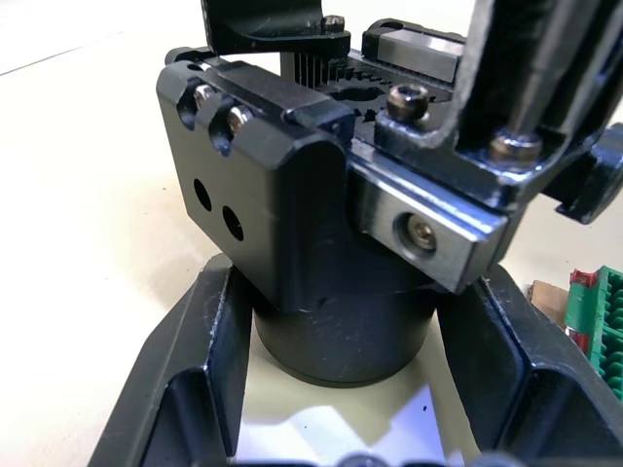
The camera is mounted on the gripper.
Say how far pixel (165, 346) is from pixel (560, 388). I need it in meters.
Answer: approx. 0.061 meters
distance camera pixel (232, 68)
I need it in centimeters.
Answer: approx. 6.9 centimeters
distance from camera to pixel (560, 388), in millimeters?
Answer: approx. 57 millimeters
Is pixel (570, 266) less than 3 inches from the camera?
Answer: no
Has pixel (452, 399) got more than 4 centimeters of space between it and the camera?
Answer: yes
